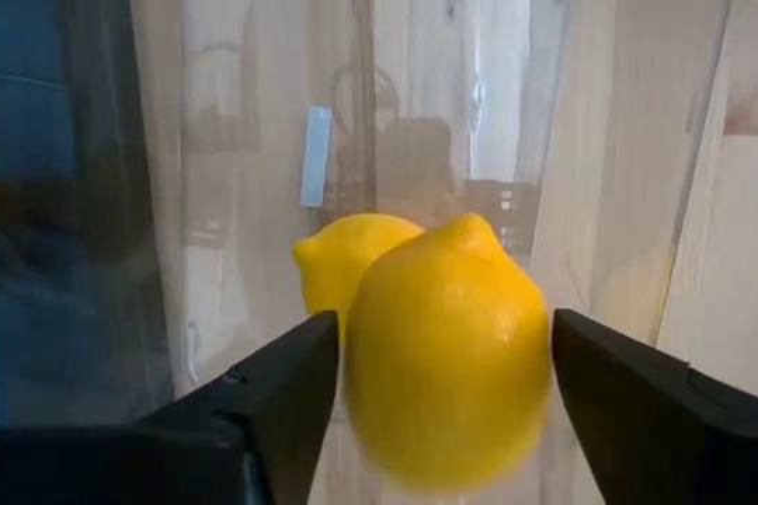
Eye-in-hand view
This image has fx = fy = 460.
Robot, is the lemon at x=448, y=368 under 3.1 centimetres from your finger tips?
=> yes
